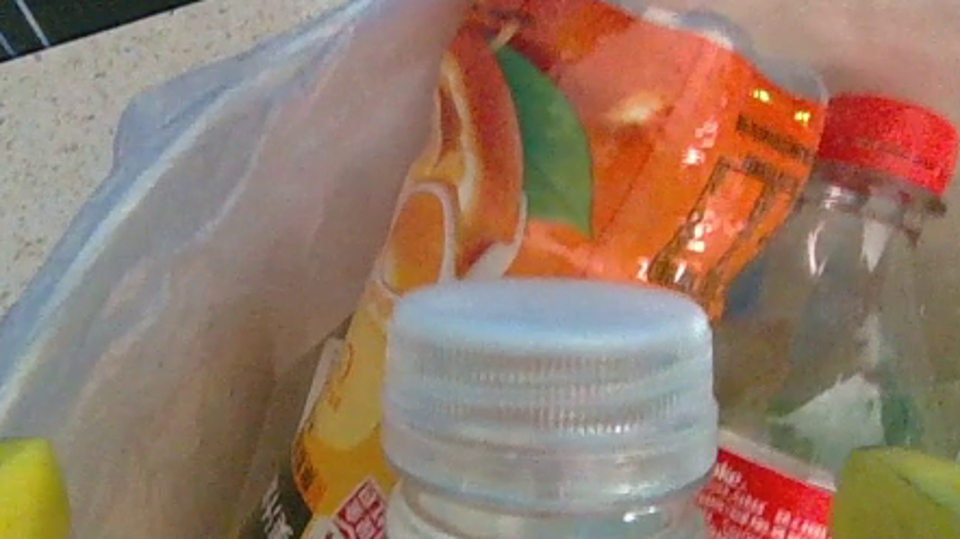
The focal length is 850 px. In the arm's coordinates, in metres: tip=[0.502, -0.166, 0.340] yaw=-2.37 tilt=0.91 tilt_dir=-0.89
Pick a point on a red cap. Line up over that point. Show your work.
Red cap: pixel (904, 142)
Where the gripper would land: (445, 485)
Gap right in the image: about 0.106 m
Gap up in the image: about 0.076 m
Image right, in the arm's axes = (cos(yaw), sin(yaw)) = (cos(-2.37), sin(-2.37)) = (-0.717, -0.697)
Image up, in the arm's axes = (-sin(yaw), cos(yaw)) = (0.697, -0.717)
Move = gap right * image right + gap up * image up = 0.106 * (-0.717, -0.697) + 0.076 * (0.697, -0.717) = (-0.023, -0.128) m
Goal = tip + move = (0.502, -0.166) + (-0.023, -0.128) = (0.479, -0.294) m
Length of the move = sqrt((-0.023)^2 + (-0.128)^2) = 0.130 m
Lined up before moving (within 0.02 m)? 0.130 >= 0.02, so no
